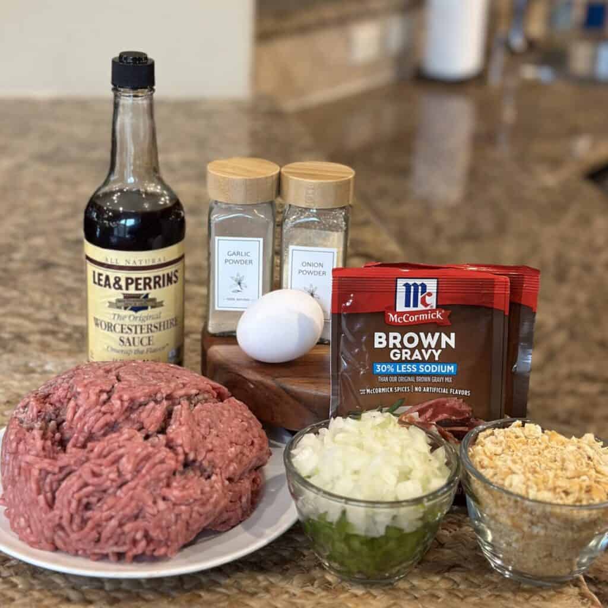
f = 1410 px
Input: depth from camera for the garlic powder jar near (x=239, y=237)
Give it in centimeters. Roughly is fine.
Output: That's 87 centimeters.
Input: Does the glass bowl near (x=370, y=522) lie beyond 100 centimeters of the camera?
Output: no
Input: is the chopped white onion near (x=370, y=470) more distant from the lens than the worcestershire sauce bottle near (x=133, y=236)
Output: no
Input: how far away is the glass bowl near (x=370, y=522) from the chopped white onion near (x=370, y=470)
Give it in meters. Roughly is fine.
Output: Estimated: 0.03 meters.
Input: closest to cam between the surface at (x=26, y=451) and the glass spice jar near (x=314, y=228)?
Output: The closer one is the surface at (x=26, y=451).
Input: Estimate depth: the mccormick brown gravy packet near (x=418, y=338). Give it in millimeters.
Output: Estimated at 809 millimeters.
